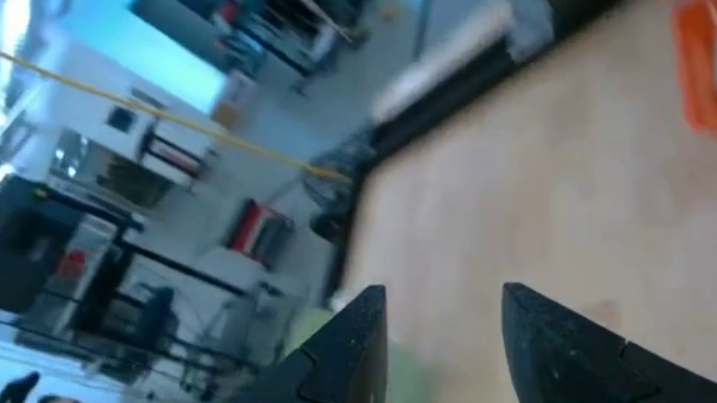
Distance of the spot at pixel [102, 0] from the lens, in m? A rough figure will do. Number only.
4.65

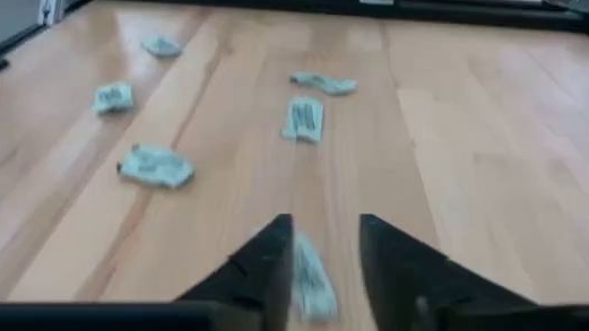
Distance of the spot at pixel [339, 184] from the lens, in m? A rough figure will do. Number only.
0.26

